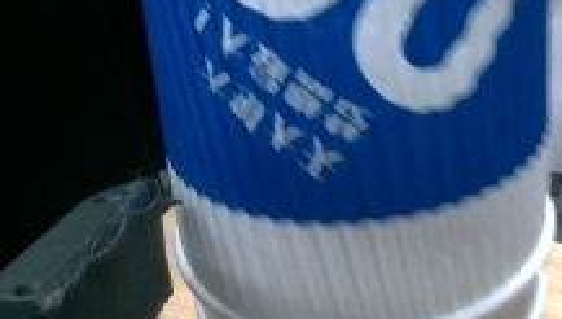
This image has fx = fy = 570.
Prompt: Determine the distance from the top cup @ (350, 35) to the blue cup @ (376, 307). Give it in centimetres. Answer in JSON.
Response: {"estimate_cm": 4.4}

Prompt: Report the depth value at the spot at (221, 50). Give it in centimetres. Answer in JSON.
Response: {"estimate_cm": 8.4}

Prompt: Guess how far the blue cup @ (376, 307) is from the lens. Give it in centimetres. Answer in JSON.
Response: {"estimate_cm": 9.0}

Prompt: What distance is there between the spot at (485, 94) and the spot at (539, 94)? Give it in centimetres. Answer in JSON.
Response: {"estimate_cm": 1.4}

